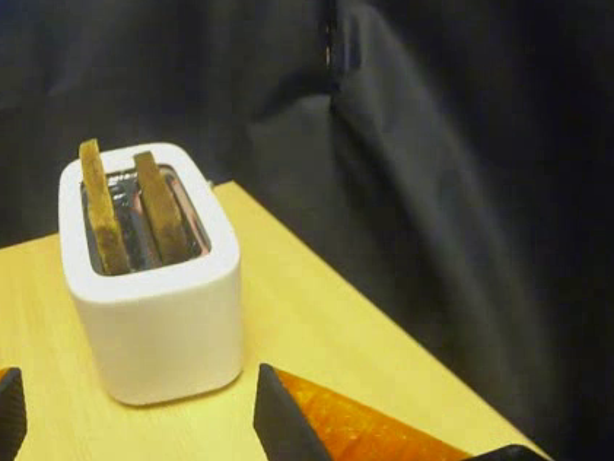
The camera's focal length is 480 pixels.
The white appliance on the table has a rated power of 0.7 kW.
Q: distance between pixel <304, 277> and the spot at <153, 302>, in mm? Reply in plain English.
Straight-line distance, pixel <304, 277> to the spot at <153, 302>: 254 millimetres.

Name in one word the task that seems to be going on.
Toasting

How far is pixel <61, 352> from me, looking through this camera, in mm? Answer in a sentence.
The camera is separated from pixel <61, 352> by 385 millimetres.

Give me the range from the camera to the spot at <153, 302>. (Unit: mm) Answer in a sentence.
In this image, the depth of the spot at <153, 302> is roughly 275 millimetres.

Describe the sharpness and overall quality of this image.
Slightly soft and grainy

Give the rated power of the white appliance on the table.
The white appliance has a rated power of 0.7 kW.

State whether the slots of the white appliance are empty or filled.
The slots are filled, with two brown slices sticking out of the top.

